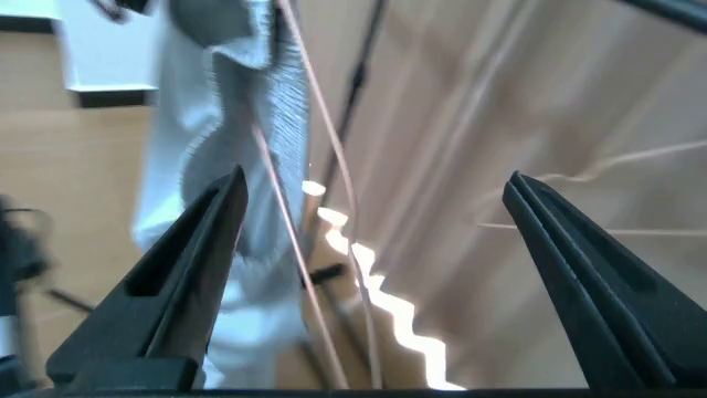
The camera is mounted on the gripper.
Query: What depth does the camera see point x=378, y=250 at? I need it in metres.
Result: Approximately 1.272 m.
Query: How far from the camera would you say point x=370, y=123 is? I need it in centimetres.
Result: It's roughly 112.8 cm from the lens.
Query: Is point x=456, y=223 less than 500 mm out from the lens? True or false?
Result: False
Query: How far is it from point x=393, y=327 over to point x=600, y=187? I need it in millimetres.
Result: I get 764 mm.
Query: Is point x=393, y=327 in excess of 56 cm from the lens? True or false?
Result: True
